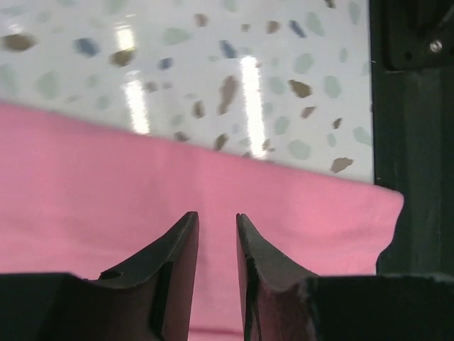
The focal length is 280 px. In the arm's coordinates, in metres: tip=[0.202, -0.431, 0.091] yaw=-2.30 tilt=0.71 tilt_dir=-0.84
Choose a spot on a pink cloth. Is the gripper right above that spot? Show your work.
Pink cloth: pixel (90, 192)
Going straight down, the gripper lands at: (211, 188)
Offset right in the image ≈ -0.094 m
Offset up in the image ≈ 0.000 m
Image right, in the arm's axes = (cos(yaw), sin(yaw)) = (cos(-2.30), sin(-2.30)) = (-0.666, -0.746)
Image up, in the arm's axes = (-sin(yaw), cos(yaw)) = (0.746, -0.666)
Move = offset right * image right + offset up * image up = -0.094 * (-0.666, -0.746) + 0.000 * (0.746, -0.666) = (0.063, 0.070) m
New position = tip + move = (0.202, -0.431) + (0.063, 0.070) = (0.265, -0.361) m
Distance to move = sqrt(0.063^2 + 0.070^2) = 0.094 m
Lined up (within 0.02 m)? 0.094 >= 0.02, so no
